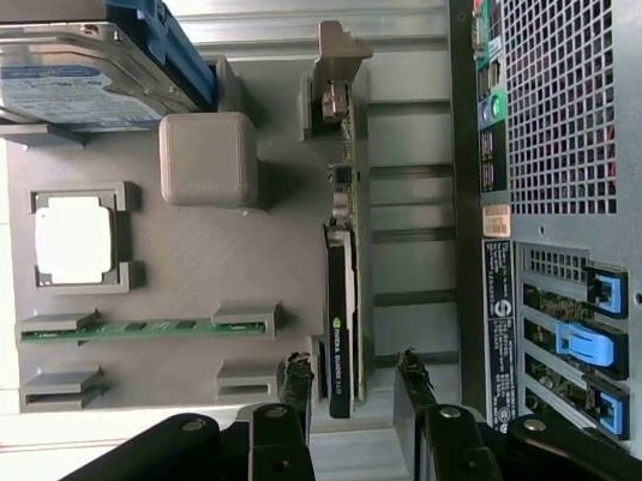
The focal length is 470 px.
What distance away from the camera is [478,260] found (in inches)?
11.08

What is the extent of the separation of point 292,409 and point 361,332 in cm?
11.6

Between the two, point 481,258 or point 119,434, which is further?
point 119,434

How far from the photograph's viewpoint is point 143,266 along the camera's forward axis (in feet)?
0.950

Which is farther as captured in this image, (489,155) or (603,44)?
(489,155)

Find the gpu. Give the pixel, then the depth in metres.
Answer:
(342,289), 0.215 metres

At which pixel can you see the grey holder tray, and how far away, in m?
(189, 263), 0.290 m

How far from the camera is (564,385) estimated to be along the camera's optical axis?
226 millimetres

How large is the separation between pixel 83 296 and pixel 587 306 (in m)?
0.269

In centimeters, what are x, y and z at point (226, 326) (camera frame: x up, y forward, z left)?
(-4.9, 27.0, 5.4)

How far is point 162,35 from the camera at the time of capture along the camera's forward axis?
0.162 m

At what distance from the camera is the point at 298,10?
289 millimetres

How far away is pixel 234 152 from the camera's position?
0.148 m

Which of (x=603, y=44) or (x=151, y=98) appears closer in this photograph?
(x=603, y=44)

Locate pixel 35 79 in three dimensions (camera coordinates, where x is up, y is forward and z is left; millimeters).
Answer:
(62, 181, 109)

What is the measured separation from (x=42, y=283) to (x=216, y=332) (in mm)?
108

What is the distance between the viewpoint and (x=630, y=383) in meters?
0.150

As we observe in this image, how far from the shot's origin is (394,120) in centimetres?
29.3

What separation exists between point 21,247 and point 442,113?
271 mm
